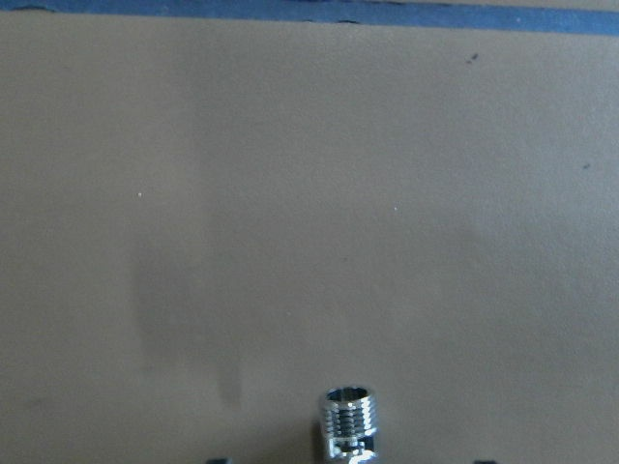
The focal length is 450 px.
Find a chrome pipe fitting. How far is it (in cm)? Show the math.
Pixel: (349, 418)
Edge pixels: (321, 427), (376, 424)
Size in the image = √((376 - 321)² + (427 - 424)²) = 55 px
Physical size ≈ 1.9 cm
Depth = focal length × physical size / size in the image = 450 × 1.9 / 55 = 15.5 cm
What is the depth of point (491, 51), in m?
0.185
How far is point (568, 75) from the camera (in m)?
0.184
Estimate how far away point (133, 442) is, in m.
0.185
